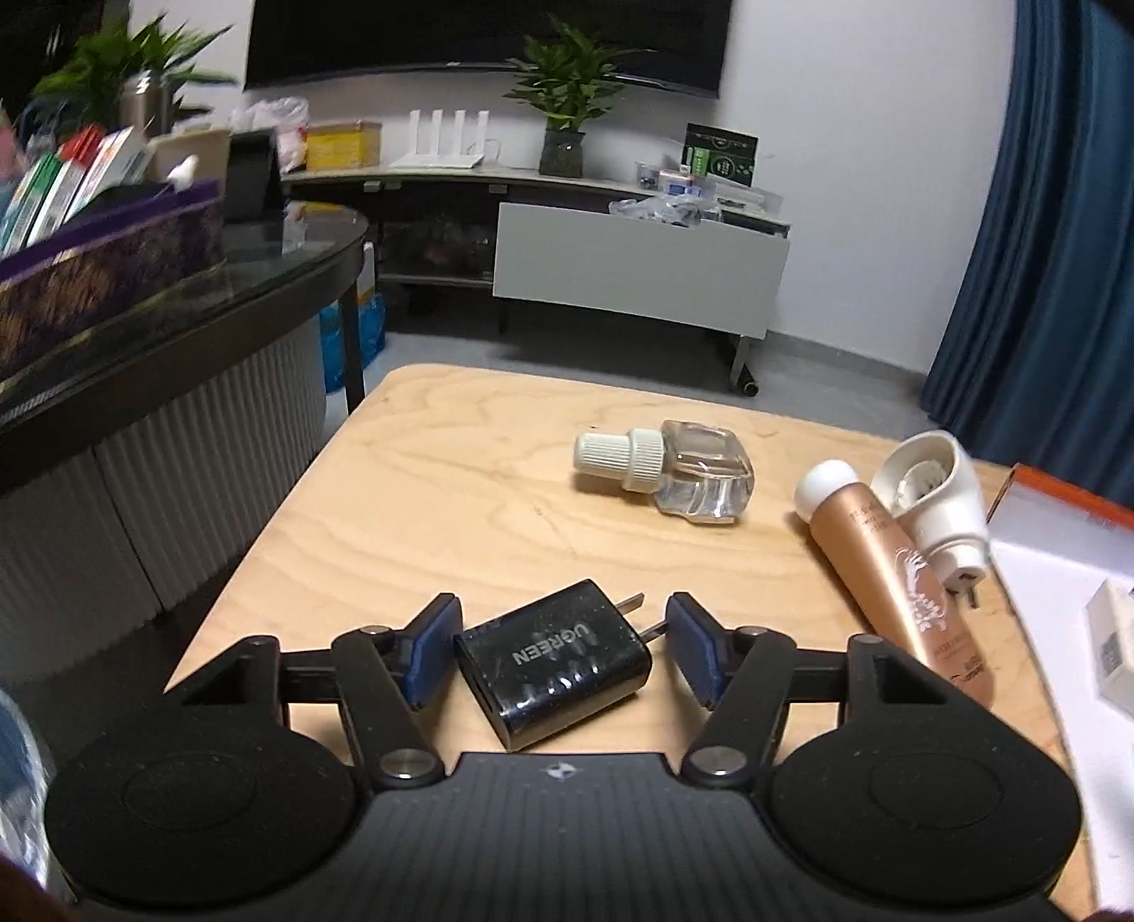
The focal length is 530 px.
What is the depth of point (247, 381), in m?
0.338
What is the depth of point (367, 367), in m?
1.152
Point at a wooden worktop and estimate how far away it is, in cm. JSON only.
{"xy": [453, 496], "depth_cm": 23.7}
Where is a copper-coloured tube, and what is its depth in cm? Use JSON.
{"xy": [892, 567], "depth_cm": 19.0}
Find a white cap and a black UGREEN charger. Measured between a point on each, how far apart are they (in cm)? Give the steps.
White cap: at (621, 459), depth ≈ 24.0 cm
Black UGREEN charger: at (553, 663), depth ≈ 13.9 cm
Difference across the image ≈ 6.7 cm
Depth difference = 24.0 - 13.9 = 10.1 cm
Distance = √(difference across the image² + depth difference²) = √(6.7² + 10.1²) = 12.1 cm
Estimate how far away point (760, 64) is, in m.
1.050
